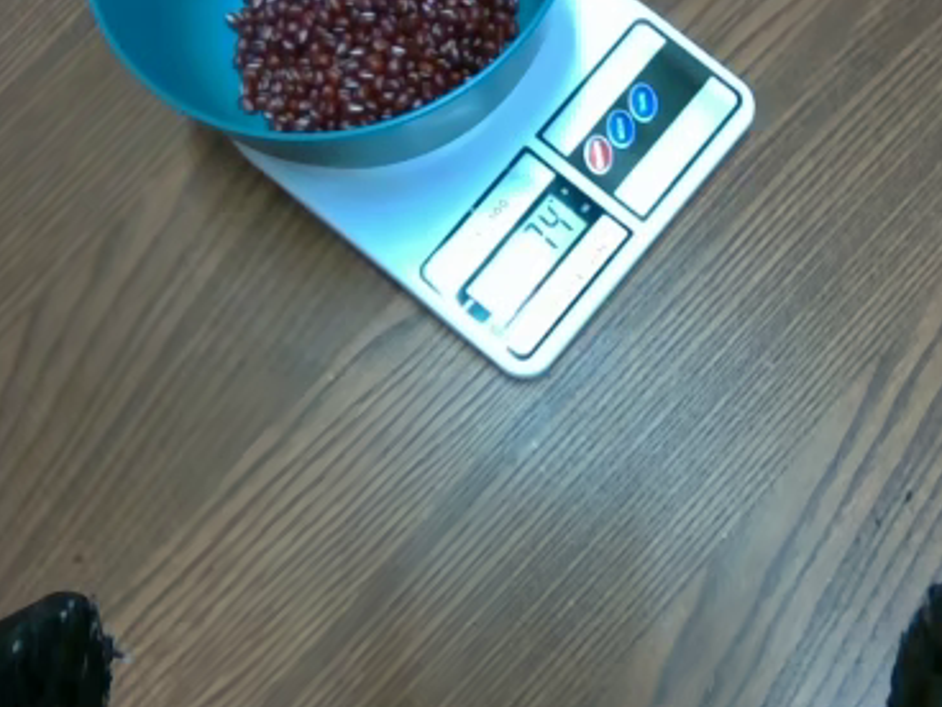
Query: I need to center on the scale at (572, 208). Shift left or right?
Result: It's right for the scale at (572, 208).
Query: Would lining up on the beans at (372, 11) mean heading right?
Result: No.
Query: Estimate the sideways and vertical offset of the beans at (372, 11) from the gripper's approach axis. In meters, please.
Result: The sideways and vertical offset from the gripper's axis to the beans at (372, 11) is 0.054 m to the left and 0.048 m up.
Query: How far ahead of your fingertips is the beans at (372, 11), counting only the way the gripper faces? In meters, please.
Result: The beans at (372, 11) is 0.270 m ahead.
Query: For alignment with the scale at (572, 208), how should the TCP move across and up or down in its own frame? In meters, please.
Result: It's 0.023 m to the right and 0.023 m down in the gripper's frame.
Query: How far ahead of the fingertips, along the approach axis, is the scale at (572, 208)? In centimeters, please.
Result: The scale at (572, 208) is 24.9 cm ahead.
